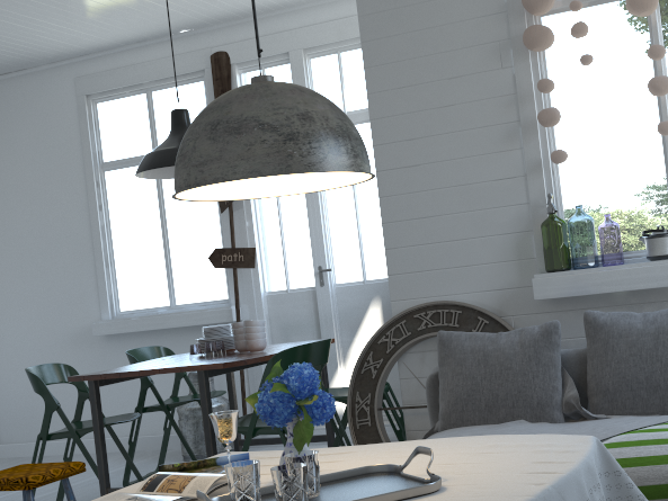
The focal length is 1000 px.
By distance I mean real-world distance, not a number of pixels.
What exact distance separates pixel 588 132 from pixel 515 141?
388mm

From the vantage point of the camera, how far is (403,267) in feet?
18.4

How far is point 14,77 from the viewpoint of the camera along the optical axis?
9.77 m

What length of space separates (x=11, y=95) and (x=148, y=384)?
3.90 metres

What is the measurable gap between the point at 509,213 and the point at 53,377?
3.37m

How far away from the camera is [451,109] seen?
5.49m

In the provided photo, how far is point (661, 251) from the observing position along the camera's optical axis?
4884 millimetres

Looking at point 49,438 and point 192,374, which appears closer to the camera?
point 49,438

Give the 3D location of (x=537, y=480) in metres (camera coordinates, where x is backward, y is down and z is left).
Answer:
(-2.59, 0.60, -0.54)

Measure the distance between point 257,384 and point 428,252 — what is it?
11.6 ft

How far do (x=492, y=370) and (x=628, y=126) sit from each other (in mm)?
1506

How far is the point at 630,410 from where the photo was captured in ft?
14.8

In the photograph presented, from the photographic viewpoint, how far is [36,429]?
9727mm

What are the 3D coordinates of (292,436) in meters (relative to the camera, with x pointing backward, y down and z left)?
(-2.88, 0.54, 0.12)

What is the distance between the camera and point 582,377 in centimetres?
472

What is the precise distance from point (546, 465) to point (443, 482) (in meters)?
0.31

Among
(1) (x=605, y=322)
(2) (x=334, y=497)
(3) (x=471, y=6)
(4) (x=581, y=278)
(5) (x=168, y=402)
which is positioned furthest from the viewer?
(5) (x=168, y=402)

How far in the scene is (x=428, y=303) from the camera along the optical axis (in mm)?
5483

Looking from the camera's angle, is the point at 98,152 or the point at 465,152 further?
the point at 98,152

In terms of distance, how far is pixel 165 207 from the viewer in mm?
9147

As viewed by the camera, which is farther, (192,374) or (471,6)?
(192,374)

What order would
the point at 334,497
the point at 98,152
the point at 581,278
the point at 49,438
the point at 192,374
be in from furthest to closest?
the point at 98,152, the point at 192,374, the point at 49,438, the point at 581,278, the point at 334,497

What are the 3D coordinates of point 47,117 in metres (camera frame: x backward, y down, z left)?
(-9.61, -1.25, 2.69)
